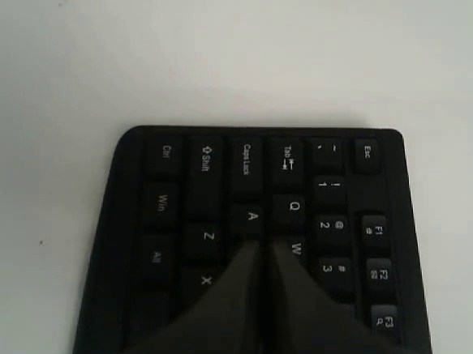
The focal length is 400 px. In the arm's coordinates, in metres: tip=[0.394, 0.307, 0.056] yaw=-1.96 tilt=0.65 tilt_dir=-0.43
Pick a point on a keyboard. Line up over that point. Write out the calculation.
Keyboard: at (191, 192)
Going straight down, the gripper lands at: (254, 293)
Gap right in the picture: about -0.029 m
Gap up in the picture: about 0.042 m
Picture right, in the arm's axes = (cos(yaw), sin(yaw)) = (cos(-1.96), sin(-1.96)) = (-0.379, -0.925)
Picture up, in the arm's axes = (-sin(yaw), cos(yaw)) = (0.925, -0.379)
Move = gap right * picture right + gap up * picture up = -0.029 * (-0.379, -0.925) + 0.042 * (0.925, -0.379) = (0.050, 0.011) m
New position = tip + move = (0.394, 0.307) + (0.050, 0.011) = (0.444, 0.318) m
Length of the move = sqrt(0.050^2 + 0.011^2) = 0.051 m
Lined up to begin with (within 0.02 m)? 0.051 >= 0.02, so no
